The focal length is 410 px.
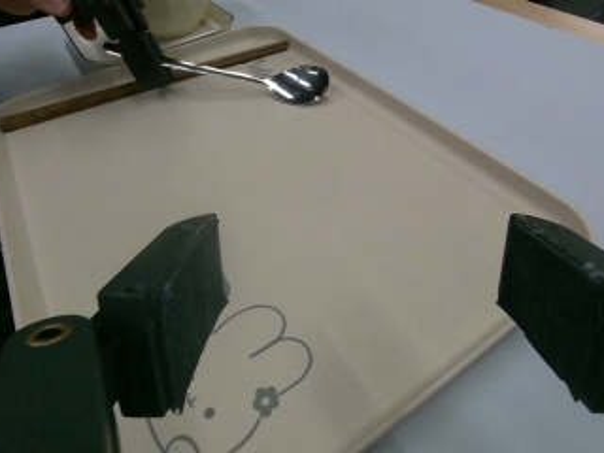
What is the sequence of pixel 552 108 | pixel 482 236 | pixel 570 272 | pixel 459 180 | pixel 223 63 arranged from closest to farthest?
pixel 570 272
pixel 482 236
pixel 459 180
pixel 552 108
pixel 223 63

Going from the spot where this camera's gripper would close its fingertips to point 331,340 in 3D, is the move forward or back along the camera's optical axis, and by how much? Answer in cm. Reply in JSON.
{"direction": "forward", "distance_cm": 7.7}

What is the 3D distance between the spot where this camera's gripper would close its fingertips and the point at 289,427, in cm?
9.4

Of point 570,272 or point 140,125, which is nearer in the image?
point 570,272

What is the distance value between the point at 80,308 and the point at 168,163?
0.387 feet

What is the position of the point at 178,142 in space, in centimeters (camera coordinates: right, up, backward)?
(-9.1, 6.3, -31.4)

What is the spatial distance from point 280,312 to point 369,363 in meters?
0.050

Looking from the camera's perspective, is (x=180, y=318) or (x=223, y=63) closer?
(x=180, y=318)

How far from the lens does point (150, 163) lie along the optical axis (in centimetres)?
29.9

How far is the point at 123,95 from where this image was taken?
36.7 cm

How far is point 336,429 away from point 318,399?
0.048 feet

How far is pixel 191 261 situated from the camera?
8.3 cm

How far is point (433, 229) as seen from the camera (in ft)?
0.743

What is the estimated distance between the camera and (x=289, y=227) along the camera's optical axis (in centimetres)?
24.1

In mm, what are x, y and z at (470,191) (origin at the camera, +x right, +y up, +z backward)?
(104, 22, -244)

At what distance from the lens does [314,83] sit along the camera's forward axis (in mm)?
333

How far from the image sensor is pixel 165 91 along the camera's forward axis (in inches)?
14.55

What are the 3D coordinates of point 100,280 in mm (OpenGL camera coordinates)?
(-107, -29, -231)

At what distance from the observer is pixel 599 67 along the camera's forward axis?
33.7 cm

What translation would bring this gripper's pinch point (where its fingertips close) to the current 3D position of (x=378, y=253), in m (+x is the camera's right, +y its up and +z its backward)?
(0.023, -0.008, -0.108)

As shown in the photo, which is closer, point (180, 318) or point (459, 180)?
point (180, 318)

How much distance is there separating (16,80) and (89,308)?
1.047 feet

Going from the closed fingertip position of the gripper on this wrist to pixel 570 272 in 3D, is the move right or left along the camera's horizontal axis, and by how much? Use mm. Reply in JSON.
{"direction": "right", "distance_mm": 31}

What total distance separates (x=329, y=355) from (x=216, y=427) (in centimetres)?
5.4

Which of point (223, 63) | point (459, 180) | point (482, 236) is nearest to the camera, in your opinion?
point (482, 236)

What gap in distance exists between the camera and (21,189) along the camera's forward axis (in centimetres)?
29.5
